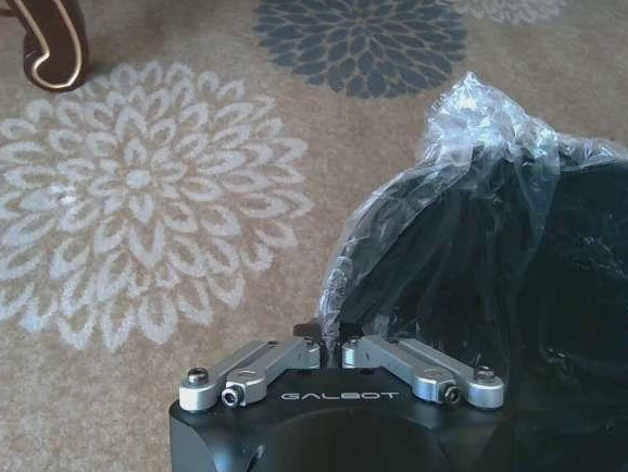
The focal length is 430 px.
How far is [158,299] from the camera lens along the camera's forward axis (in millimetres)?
477

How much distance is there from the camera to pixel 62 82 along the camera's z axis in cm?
60.7

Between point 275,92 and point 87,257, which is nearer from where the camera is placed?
point 87,257

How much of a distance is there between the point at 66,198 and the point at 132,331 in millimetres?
203

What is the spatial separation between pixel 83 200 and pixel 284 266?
0.269m

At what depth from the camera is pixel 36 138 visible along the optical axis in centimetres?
57.1

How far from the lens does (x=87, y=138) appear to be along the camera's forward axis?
57.9cm

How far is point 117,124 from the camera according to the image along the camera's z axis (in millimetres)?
596

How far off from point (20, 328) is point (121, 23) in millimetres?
521

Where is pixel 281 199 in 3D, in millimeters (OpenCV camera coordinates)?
(-42, -47, 559)

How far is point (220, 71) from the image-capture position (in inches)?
26.18

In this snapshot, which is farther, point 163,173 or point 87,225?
point 163,173

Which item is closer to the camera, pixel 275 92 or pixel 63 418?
pixel 63 418

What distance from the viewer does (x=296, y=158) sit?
1.947 ft

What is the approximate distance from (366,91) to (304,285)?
343 mm

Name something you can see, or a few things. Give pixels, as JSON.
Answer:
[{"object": "liner bag", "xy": [464, 131]}]

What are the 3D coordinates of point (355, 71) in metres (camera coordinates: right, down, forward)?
(0.068, -0.267, 0.692)

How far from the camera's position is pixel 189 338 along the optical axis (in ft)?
1.507
